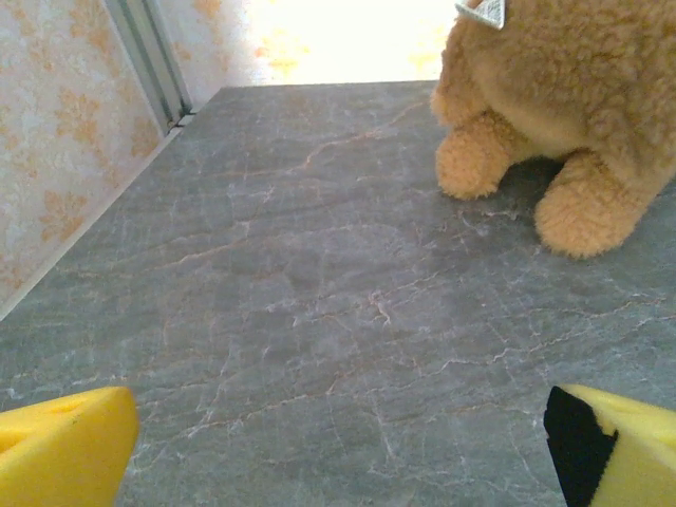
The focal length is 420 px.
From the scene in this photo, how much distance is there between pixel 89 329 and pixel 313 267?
13.2cm

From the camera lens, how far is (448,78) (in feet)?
0.80

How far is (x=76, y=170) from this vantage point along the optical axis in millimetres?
384

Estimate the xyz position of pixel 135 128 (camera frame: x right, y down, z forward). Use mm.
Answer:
(-217, -139, 455)

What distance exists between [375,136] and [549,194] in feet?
0.54

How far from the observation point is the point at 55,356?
0.22 metres

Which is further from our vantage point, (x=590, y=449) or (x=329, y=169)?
(x=329, y=169)

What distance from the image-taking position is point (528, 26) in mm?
184

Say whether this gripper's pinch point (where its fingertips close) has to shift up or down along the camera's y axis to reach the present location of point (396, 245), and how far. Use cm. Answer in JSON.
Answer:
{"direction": "up", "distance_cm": 4.0}

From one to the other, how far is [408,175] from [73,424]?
266 mm

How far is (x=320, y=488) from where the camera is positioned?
16.0 centimetres

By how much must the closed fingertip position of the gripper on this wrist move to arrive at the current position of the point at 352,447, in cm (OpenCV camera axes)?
(0.7, 4.4, 7.6)

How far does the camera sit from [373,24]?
1.320ft

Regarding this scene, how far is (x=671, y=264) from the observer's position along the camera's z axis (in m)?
0.22

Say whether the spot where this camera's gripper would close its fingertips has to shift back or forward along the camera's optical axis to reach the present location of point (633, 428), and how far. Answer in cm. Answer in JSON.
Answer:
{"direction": "back", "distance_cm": 2.4}

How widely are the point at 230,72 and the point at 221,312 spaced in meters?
0.34

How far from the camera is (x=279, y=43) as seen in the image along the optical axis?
434 mm

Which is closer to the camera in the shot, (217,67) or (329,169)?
(329,169)

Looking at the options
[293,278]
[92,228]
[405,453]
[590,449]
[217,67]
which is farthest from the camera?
[217,67]

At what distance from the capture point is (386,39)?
16.12 inches

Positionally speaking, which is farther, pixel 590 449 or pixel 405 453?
pixel 405 453

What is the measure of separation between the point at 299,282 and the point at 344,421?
0.286 feet

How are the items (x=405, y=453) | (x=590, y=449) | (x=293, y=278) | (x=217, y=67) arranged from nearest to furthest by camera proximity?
(x=590, y=449) → (x=405, y=453) → (x=293, y=278) → (x=217, y=67)

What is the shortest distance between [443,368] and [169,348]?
13.9 cm

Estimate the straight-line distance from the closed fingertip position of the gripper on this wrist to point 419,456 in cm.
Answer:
9.0

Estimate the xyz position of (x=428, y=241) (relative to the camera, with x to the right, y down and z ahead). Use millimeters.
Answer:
(58, -8, 252)

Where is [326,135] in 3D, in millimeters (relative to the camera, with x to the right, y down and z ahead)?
(-5, -104, 365)
